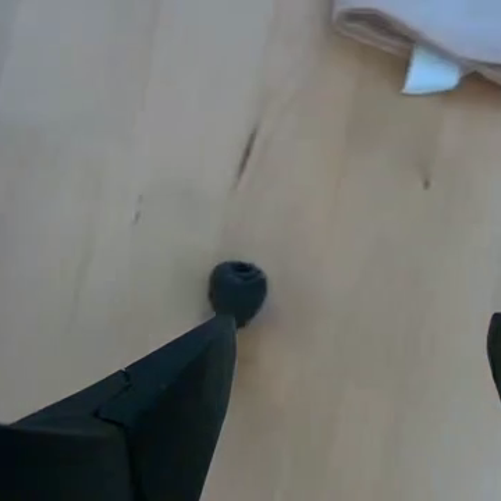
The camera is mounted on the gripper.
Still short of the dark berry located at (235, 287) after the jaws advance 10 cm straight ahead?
No
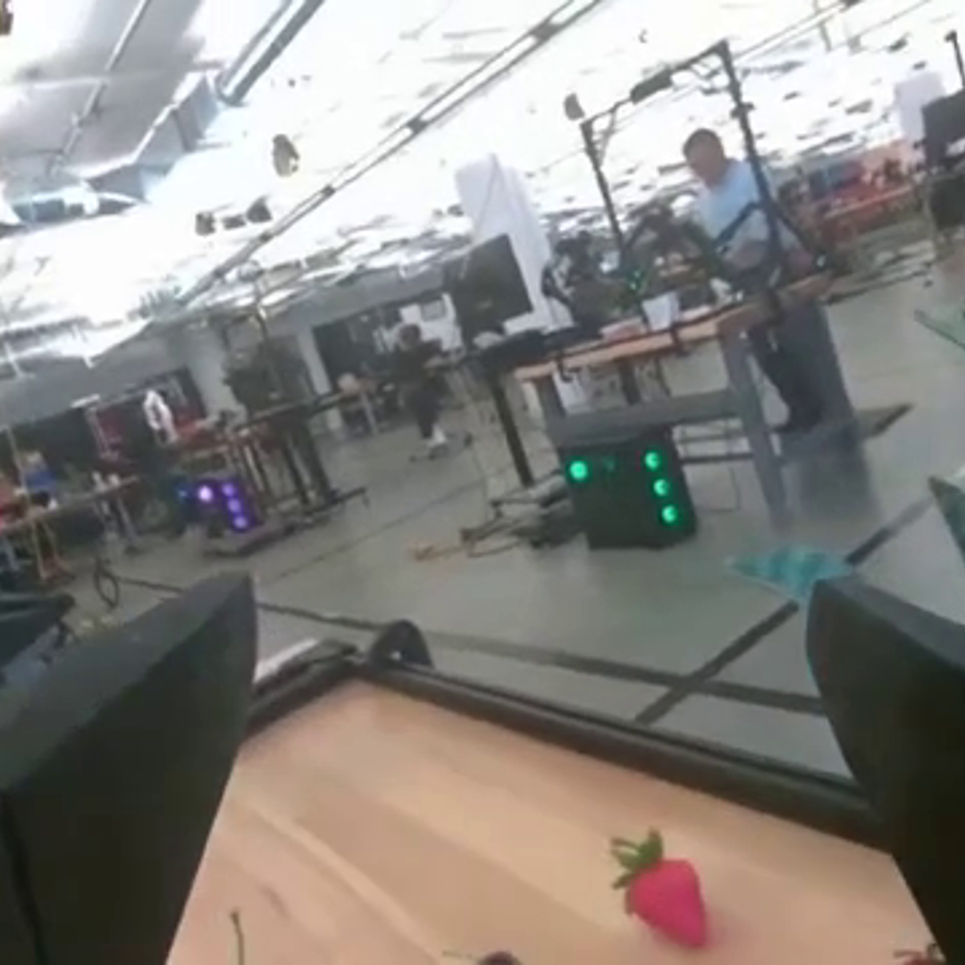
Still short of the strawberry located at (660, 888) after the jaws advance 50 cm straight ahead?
No
